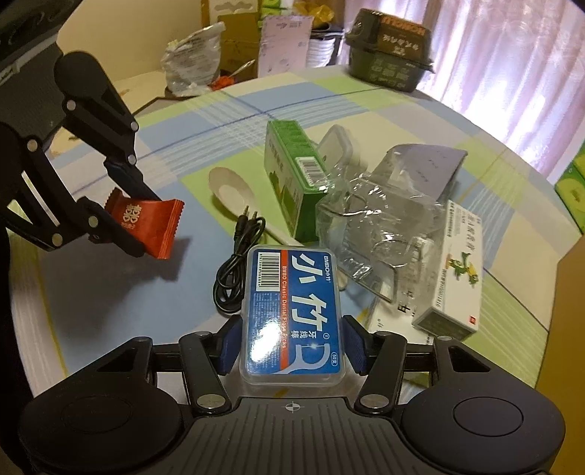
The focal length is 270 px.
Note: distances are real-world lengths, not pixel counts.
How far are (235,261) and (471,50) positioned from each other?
1.533m

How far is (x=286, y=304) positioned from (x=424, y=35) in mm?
621

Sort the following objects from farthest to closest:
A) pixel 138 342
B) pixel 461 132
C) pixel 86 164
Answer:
pixel 461 132, pixel 86 164, pixel 138 342

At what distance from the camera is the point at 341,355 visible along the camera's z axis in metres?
0.124

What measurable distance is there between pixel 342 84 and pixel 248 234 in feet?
1.484

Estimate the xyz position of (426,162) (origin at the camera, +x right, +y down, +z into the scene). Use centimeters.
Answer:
(13.6, -7.8, 25.4)

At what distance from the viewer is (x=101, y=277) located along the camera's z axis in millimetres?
188

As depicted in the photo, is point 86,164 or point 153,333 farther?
point 86,164

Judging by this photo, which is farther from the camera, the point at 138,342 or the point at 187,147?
the point at 187,147

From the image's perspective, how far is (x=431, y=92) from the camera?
122.9 centimetres

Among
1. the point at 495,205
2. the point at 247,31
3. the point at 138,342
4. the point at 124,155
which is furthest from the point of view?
the point at 247,31

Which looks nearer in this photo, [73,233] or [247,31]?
[73,233]

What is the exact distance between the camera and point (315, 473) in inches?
1.34

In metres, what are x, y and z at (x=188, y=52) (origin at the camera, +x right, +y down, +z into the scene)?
(-0.419, -0.764, 0.898)

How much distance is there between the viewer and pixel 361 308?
201 millimetres

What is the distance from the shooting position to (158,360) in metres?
0.082

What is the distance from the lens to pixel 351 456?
0.038 m

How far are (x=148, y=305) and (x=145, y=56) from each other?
165.1cm

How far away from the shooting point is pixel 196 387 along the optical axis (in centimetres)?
5.9

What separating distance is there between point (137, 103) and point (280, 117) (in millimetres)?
955

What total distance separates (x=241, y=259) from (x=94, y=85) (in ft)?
0.560

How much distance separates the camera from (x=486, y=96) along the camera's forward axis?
103.1cm

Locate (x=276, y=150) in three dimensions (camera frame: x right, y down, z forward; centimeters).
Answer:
(-1.5, -7.9, 24.4)
